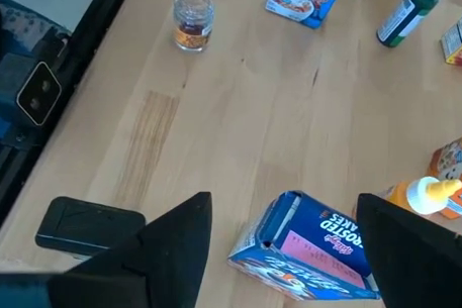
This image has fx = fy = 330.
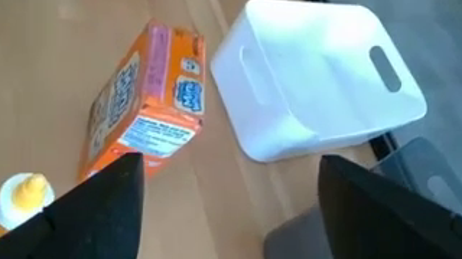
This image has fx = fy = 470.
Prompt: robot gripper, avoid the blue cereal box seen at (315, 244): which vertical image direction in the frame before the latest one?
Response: up

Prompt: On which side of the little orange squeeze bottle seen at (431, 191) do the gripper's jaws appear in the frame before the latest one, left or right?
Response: left

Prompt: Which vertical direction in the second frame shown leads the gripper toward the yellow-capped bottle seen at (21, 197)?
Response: down

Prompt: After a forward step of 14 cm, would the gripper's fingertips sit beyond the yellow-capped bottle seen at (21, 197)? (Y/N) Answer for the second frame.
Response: Y

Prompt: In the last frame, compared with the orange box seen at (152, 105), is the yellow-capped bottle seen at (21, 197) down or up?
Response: down

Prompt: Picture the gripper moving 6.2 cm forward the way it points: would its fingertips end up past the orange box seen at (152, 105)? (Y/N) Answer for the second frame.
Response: N

